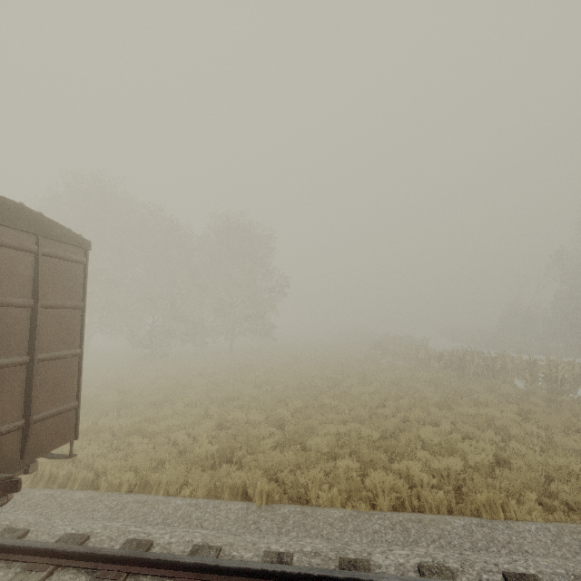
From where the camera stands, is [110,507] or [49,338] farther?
[110,507]

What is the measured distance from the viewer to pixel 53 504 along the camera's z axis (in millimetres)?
5473

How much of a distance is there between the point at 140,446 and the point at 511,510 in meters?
8.66

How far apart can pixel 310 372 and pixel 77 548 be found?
15.1 m

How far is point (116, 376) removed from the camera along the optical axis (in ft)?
58.5

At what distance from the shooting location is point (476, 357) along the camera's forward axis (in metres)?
17.6

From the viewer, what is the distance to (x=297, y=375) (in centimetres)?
1755

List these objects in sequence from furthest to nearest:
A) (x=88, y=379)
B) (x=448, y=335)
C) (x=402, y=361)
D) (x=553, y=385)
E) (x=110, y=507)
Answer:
(x=448, y=335) > (x=402, y=361) > (x=88, y=379) > (x=553, y=385) > (x=110, y=507)

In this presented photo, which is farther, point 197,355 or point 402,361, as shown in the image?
point 197,355

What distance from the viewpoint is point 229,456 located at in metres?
7.82

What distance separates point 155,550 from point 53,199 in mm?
28035

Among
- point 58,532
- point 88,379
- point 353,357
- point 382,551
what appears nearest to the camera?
point 382,551

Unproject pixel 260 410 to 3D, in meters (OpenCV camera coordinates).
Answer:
(-1.23, 4.87, 11.75)

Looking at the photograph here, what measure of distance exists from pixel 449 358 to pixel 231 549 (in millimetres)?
20206

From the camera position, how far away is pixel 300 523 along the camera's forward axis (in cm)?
491

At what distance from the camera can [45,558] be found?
3.94 meters

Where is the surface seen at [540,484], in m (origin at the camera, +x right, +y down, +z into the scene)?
(5.36, 4.15, 6.22)

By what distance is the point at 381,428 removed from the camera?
916 cm

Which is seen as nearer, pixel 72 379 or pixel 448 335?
pixel 72 379

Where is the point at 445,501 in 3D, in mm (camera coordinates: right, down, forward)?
(3026, 4127, 5680)

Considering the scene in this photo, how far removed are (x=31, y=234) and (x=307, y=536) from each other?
6443mm

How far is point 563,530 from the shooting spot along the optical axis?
4.71 metres

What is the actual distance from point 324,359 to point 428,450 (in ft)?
52.0
